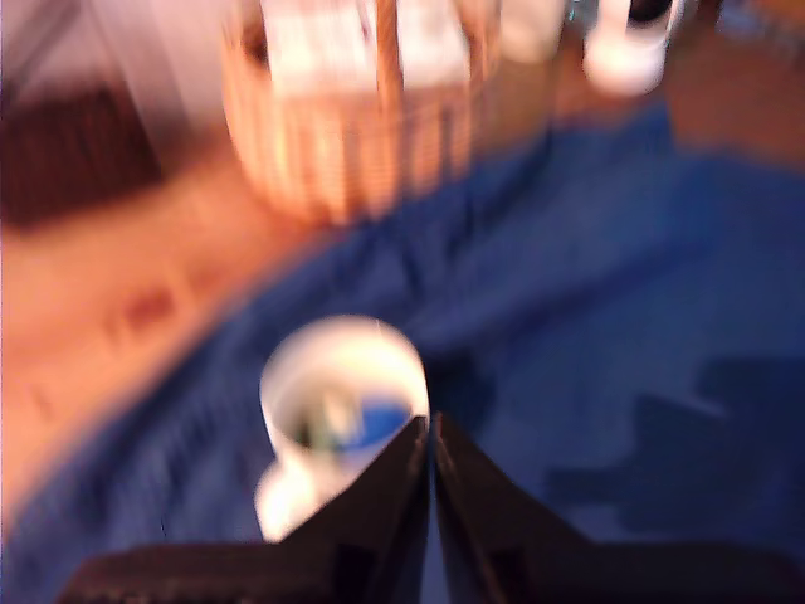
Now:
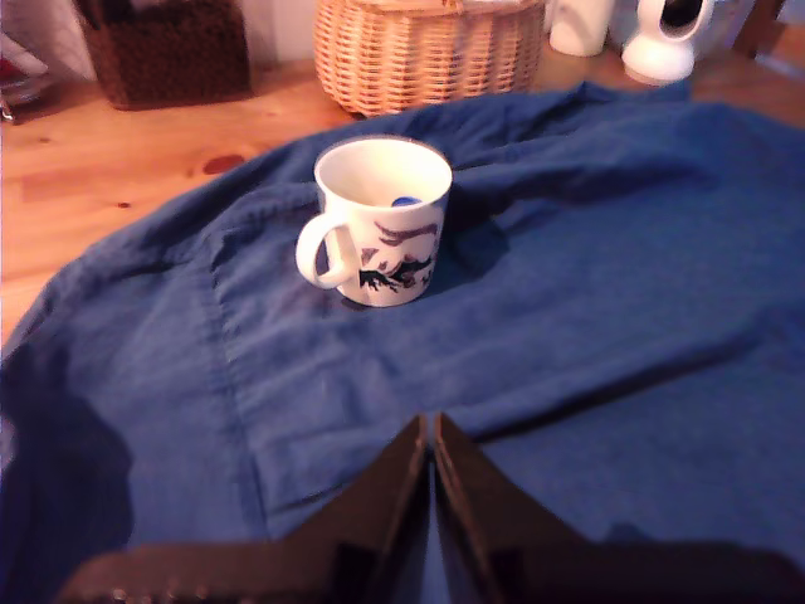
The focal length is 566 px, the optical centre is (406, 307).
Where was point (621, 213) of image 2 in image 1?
[611, 321]
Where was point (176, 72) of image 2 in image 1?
[68, 184]
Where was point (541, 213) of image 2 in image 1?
[525, 345]
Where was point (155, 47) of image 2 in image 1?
[34, 164]
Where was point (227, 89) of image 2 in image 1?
[134, 187]
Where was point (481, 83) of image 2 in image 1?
[435, 166]
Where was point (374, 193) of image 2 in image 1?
[336, 389]
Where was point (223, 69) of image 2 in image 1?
[124, 168]
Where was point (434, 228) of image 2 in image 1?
hidden
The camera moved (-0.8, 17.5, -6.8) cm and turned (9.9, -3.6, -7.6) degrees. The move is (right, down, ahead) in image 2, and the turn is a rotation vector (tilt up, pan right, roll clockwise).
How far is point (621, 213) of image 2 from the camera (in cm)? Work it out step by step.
Match in image 1: (611, 321)
Lens distortion: small
With the camera's turn undone = (611, 321) rotated by (-9.9, 3.6, 7.6) degrees = (647, 453)
Parallax in y = 453 - 213 = 240 px
Pixels from centre = 453 - 307 = 146 px
Depth = (focal length × move down - pixels from centre × move ahead) / parallax = (566 × 17.5 - 146 × (-6.8)) / 240 = (9905 - (-992.8)) / 240 = 10897.8 / 240 = 45.4 cm
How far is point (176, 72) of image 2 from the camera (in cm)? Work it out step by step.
Match in image 1: (68, 184)
Lens distortion: small
With the camera's turn undone = (68, 184) rotated by (-9.9, 3.6, 7.6) degrees = (135, 247)
Parallax in y = 247 - 72 = 175 px
Pixels from centre = 247 - 307 = -60 px
Depth = (focal length × move down - pixels from centre × move ahead) / parallax = (566 × 17.5 - (-60) × (-6.8)) / 175 = (9905 - 408) / 175 = 9497 / 175 = 54.3 cm
